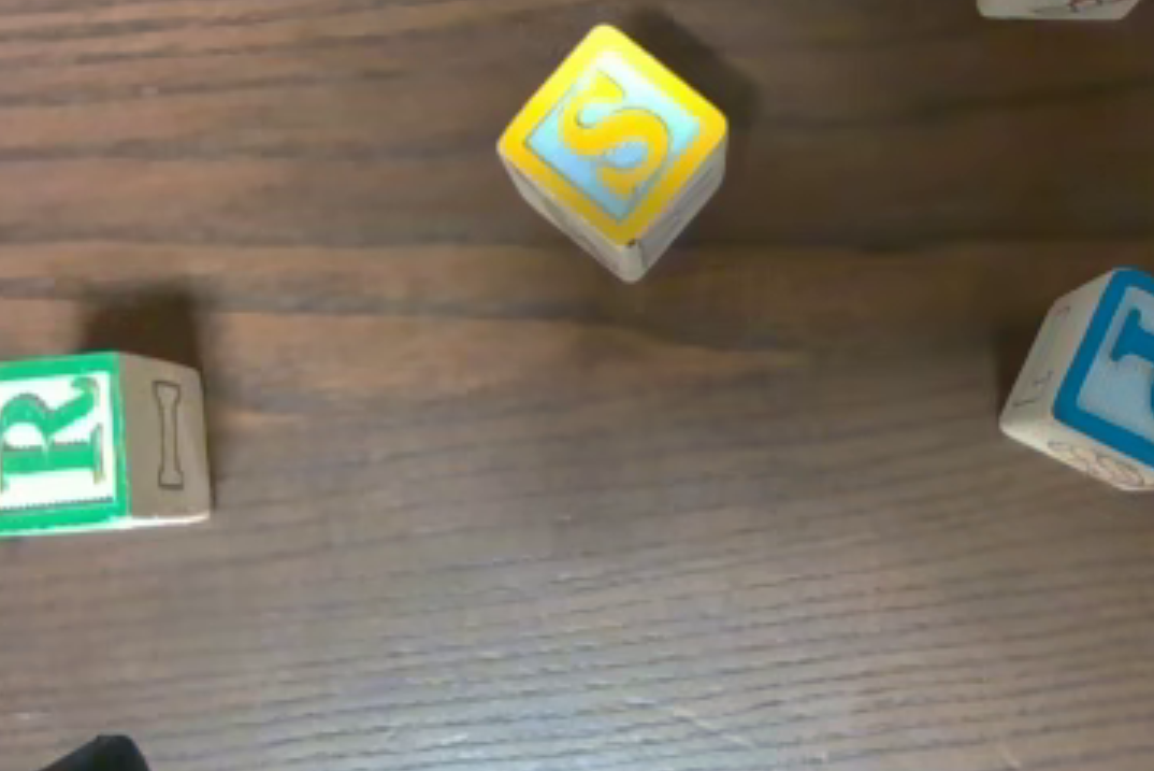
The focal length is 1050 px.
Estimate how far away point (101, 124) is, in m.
0.215
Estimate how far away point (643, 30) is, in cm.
21.4
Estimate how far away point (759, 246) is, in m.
0.209
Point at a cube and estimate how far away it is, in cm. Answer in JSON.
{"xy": [82, 420], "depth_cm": 17.9}
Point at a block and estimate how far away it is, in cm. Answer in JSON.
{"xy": [614, 146], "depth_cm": 18.1}
